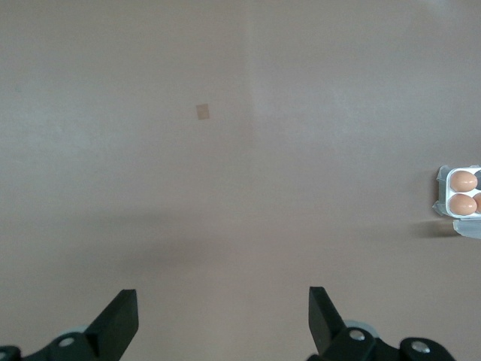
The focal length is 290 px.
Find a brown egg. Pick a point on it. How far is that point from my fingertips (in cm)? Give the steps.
Where the fingertips would meet: at (224, 293), depth ≈ 16.4 cm
Brown egg: at (463, 180), depth ≈ 54.7 cm
Ahead = object depth − fingertip depth = 54.7 − 16.4 = 38.3 cm
Right of the fingertips ≈ 42.8 cm
Down from the fingertips ≈ -6.8 cm
Total distance = √(ahead² + right² + down²) = √(38.3² + 42.8² + (-6.8)²) = 57.8 cm
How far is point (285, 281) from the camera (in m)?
0.615
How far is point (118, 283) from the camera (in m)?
0.615
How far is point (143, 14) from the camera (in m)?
0.562
